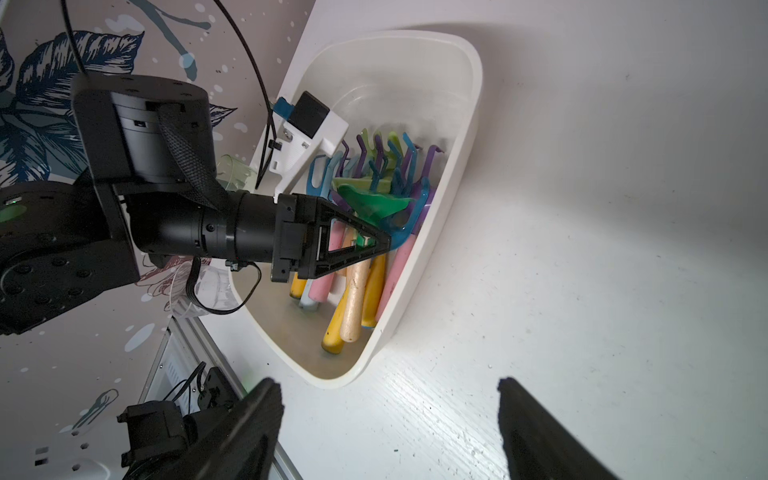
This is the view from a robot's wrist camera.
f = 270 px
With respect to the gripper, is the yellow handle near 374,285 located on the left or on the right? Left
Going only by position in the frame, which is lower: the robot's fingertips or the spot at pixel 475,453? The spot at pixel 475,453
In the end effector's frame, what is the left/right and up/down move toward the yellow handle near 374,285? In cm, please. 1.1 centimetres left; 9.0 centimetres down
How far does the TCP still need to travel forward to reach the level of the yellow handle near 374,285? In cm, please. 18.4 centimetres
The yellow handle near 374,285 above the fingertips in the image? Yes
